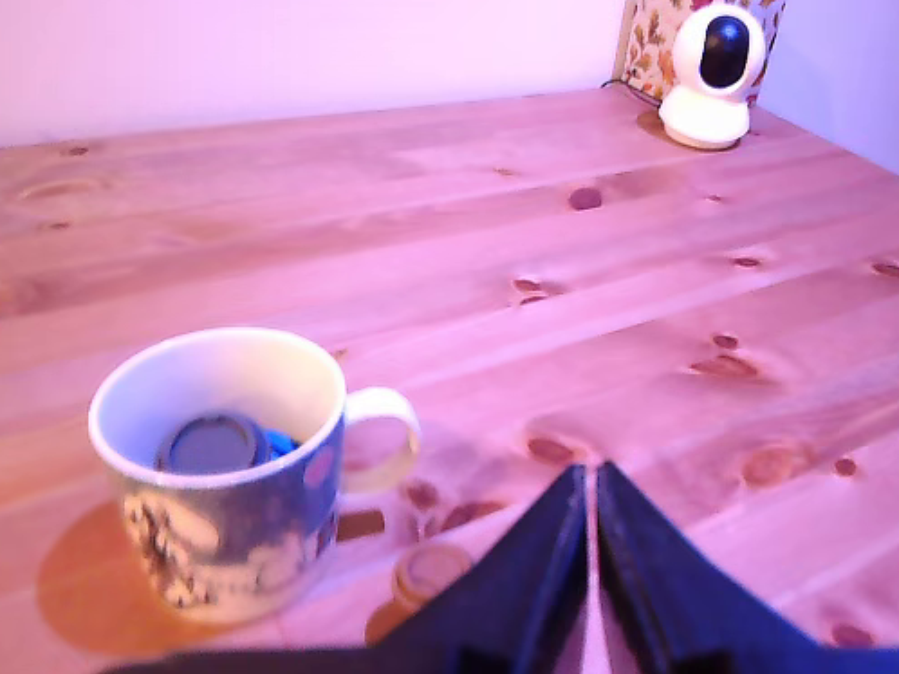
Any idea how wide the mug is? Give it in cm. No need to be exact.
10 cm.
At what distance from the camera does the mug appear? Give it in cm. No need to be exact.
27 cm.
